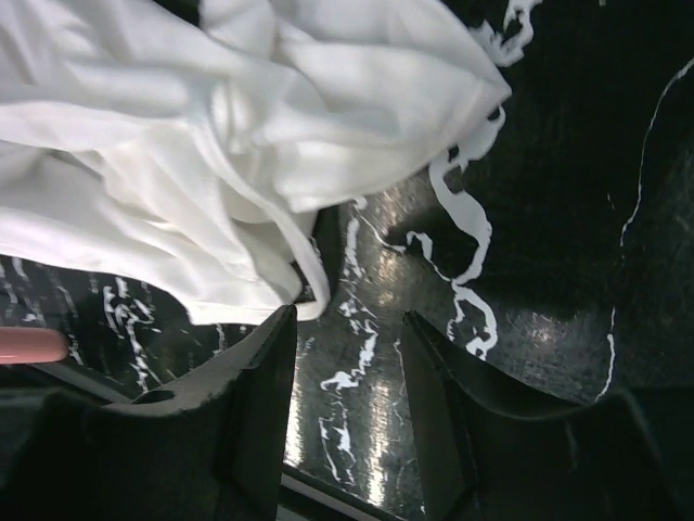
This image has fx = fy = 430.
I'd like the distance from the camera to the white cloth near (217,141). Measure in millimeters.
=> 145 millimeters.
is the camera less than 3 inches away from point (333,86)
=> Nope.
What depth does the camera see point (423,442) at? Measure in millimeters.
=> 107 millimeters.
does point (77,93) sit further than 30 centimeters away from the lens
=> Nope.
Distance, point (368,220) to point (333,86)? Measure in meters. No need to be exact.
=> 0.05 meters.
